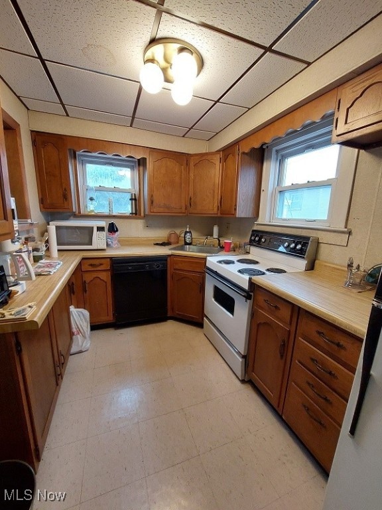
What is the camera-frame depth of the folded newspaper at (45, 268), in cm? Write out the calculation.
Edge pixels: (33, 267), (61, 266)
Actual size across the view ≈ 21.9 cm
Size in pixels = √((61 − 33)² + (267 − 266)²) = 28 px
Focal length ≈ 210 px
Distance = focal length × actual size ÷ size in pixels = 210 × 21.9 ÷ 28 = 164.2 cm
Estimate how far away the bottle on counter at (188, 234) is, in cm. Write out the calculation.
Edge pixels: (187, 225), (188, 245)
Actual size across the view ≈ 28.0 cm
Size in pixels = √((188 − 187)² + (245 − 225)²) = 20 px
Distance = focal length × actual size ÷ size in pixels = 210 × 28.0 ÷ 20 = 294.0 cm
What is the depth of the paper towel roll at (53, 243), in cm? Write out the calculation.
Edge pixels: (51, 224), (54, 258)
Actual size across the view ≈ 32.4 cm
Size in pixels = √((54 − 51)² + (258 − 224)²) = 34 px
Distance = focal length × actual size ÷ size in pixels = 210 × 32.4 ÷ 34 = 200.1 cm
